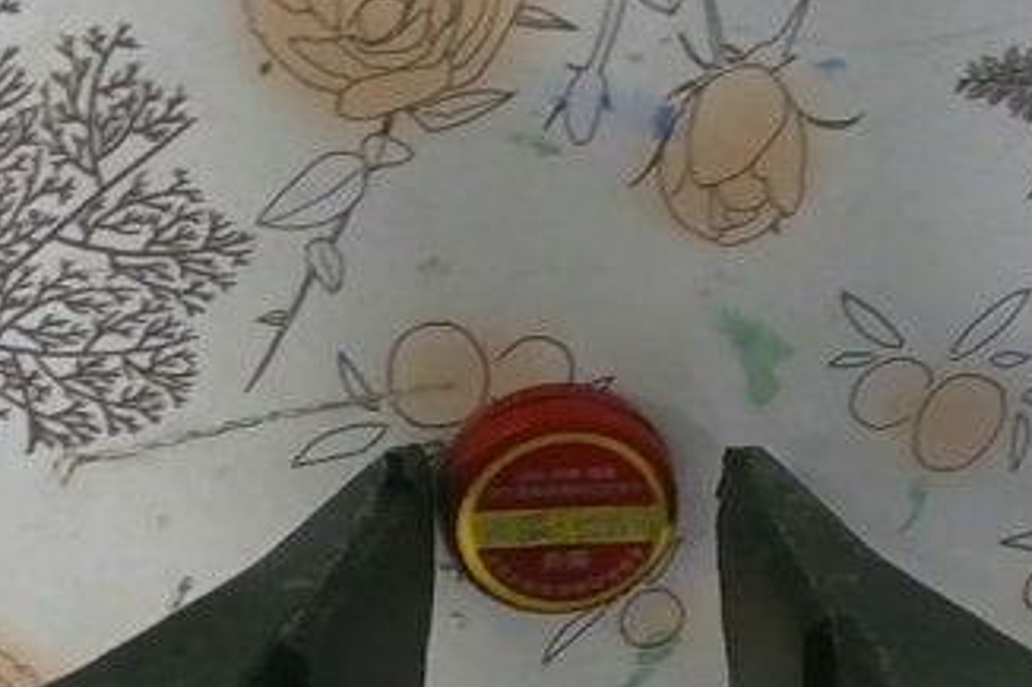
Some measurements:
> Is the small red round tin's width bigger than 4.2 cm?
Nope
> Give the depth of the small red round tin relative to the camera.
14.7 cm
